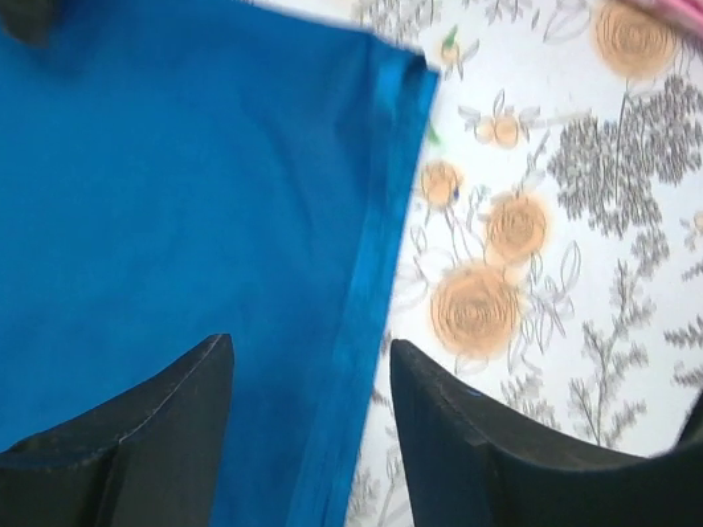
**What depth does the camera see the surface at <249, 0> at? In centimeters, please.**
20.6cm

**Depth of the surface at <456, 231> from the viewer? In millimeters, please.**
230mm

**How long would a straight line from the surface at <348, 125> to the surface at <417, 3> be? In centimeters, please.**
6.5cm

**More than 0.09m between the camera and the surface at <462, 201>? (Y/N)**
Y

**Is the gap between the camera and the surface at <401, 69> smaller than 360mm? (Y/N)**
Y

